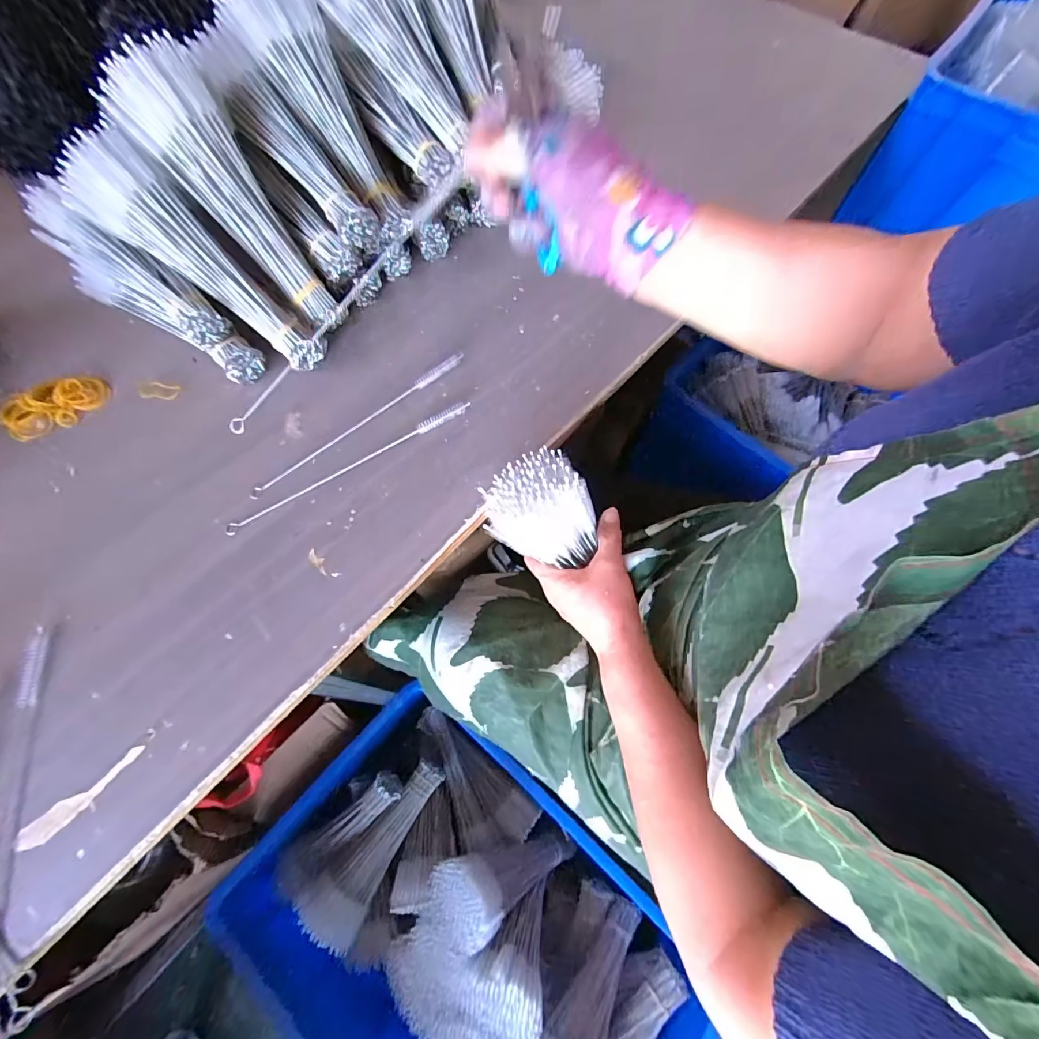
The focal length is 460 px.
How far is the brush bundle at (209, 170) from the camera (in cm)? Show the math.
Edge pixels: (102, 65), (333, 297)
Actual span across the view ≈ 29.9 cm
Span in the image = √((333 − 102)² + (297 − 65)²) = 327 px
Depth = focal length × actual span ÷ span in the image = 460 × 29.9 ÷ 327 = 42.1 cm
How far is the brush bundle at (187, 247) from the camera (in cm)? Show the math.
Edge pixels: (73, 138), (304, 369)
Actual span across the view ≈ 30.0 cm
Span in the image = √((304 − 73)² + (369 − 138)²) = 327 px
Depth = focal length × actual span ÷ span in the image = 460 × 30.0 ÷ 327 = 42.2 cm
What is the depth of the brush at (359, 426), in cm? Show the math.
Edge pixels: (254, 494), (462, 356)
Actual span across the view ≈ 23.2 cm
Span in the image = √((462 − 254)² + (494 − 356)²) = 250 px
Depth = focal length × actual span ÷ span in the image = 460 × 23.2 ÷ 250 = 42.7 cm
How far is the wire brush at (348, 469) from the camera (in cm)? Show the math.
Edge pixels: (226, 531), (471, 403)
Actual span across the view ≈ 24.7 cm
Span in the image = √((471 − 226)² + (531 − 403)²) = 276 px
Depth = focal length × actual span ÷ span in the image = 460 × 24.7 ÷ 276 = 41.2 cm
